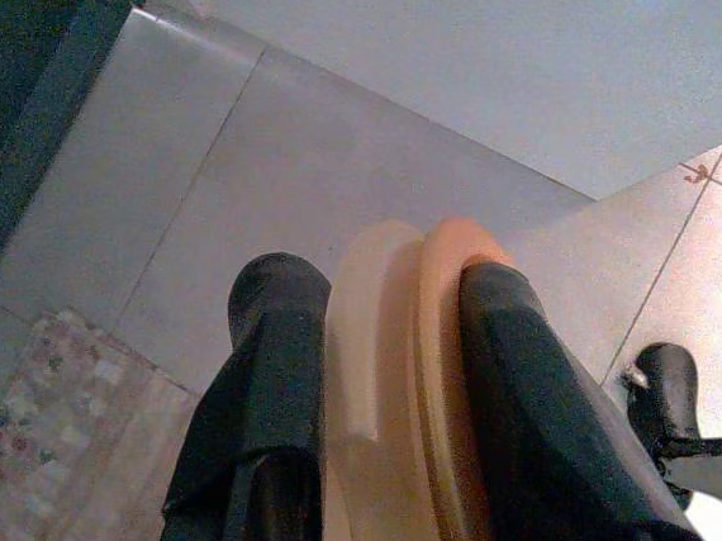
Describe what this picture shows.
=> Two dark gripper fingers sit on either side of a rounded orange and beige object above a pale tiled floor, with a patterned cloth or rug at the lower left and a black object at the right.
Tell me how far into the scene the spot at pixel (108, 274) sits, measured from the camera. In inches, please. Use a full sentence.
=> The depth at the spot at pixel (108, 274) is 27.7 in.
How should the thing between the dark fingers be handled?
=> Grip it gently and keep it steady.
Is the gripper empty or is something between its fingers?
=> Something with a rounded edge is between the gripper's fingers.
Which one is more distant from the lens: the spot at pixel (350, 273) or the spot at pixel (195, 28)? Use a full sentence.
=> Of the two, the spot at pixel (350, 273) and the spot at pixel (195, 28), the farther is the spot at pixel (195, 28).
